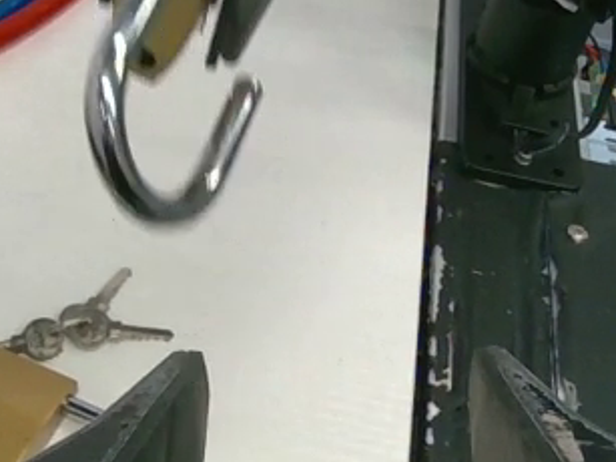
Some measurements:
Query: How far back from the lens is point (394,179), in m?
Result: 0.466 m.
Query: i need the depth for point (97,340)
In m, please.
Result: 0.374 m.
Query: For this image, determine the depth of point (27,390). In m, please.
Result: 0.341 m.
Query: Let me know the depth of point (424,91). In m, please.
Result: 0.516 m.
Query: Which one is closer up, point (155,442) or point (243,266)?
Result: Point (155,442).
